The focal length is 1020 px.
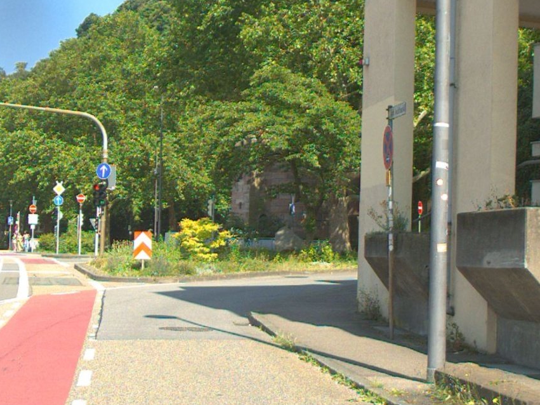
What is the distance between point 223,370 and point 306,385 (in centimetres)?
124

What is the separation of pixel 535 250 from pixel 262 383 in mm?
3159

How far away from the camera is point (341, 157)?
34.3m

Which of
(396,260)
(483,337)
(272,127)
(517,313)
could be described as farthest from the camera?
(272,127)

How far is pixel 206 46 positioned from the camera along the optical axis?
53.6 m

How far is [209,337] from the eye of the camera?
14.8 m

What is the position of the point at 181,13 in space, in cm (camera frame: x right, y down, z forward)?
(-450, -910, 5170)

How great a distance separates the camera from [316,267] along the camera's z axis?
3460 cm

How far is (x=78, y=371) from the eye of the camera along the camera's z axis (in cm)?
1082

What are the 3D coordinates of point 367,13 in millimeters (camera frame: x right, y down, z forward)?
(1663, -3096, 17870)

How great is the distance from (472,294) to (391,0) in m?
5.56

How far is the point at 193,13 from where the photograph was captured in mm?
51838

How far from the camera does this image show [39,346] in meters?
12.9

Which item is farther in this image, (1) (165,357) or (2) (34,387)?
(1) (165,357)

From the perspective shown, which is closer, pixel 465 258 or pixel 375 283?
pixel 465 258

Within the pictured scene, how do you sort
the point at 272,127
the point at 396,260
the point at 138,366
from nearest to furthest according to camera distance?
1. the point at 138,366
2. the point at 396,260
3. the point at 272,127

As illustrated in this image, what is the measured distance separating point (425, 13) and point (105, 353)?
9.13 m

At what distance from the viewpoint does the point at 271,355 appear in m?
12.8

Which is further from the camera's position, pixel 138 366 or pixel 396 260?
pixel 396 260

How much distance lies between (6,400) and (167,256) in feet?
78.0

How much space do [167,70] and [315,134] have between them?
20.0m

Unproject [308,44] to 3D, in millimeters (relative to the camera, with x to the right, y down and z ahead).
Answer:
(1685, -6689, 46135)

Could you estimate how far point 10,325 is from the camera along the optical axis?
15.8 m
